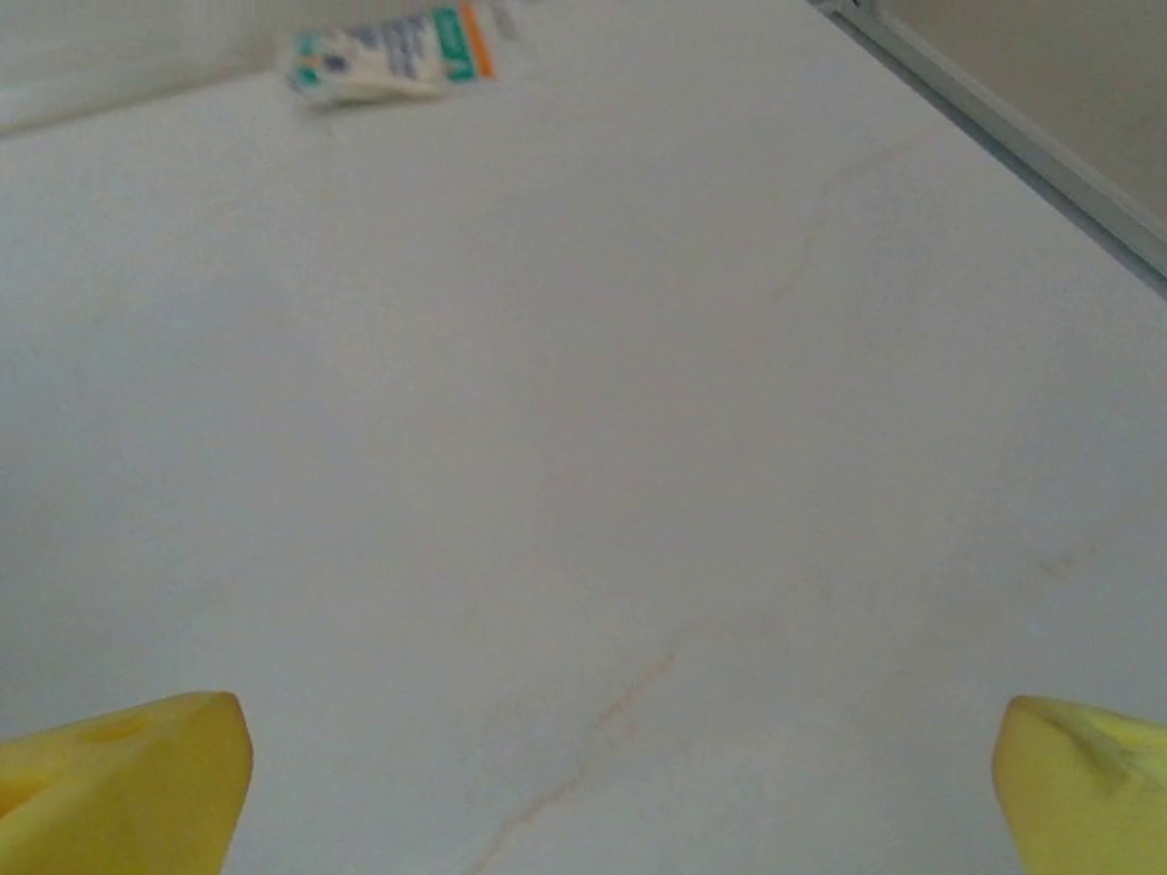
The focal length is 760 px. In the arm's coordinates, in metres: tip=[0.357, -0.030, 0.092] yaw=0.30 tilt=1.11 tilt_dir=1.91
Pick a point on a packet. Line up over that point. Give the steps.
Packet: at (395, 51)
Spot straight below the gripper: (656, 853)
Offset right in the picture: about -0.117 m
Offset up in the picture: about 0.356 m
Picture right, in the arm's axes = (cos(yaw), sin(yaw)) = (cos(0.30), sin(0.30)) = (0.955, 0.296)
Picture up, in the arm's axes = (-sin(yaw), cos(yaw)) = (-0.296, 0.955)
Move = offset right * picture right + offset up * picture up = -0.117 * (0.955, 0.296) + 0.356 * (-0.296, 0.955) = (-0.217, 0.305) m
Target = tip + move = (0.357, -0.030) + (-0.217, 0.305) = (0.140, 0.275) m
Distance to move = sqrt((-0.217)^2 + 0.305^2) = 0.374 m
Lined up before the move (within 0.02 m)? 0.374 >= 0.02, so no
